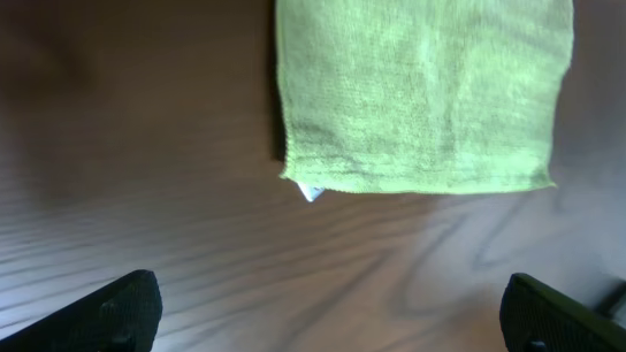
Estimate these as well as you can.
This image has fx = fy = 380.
[request] How far does the cloth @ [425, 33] lie from the point of view of this shot in cm? Leave out the unit.
[reply] 25.3
[request] Estimate how far the cloth sits to the left or right of the gripper tips. In cm, please.
[reply] right by 6.7
[request] Is the cloth higher or lower than the gripper's aim point in the wrist camera, and by what distance in cm?
[reply] up by 3.7
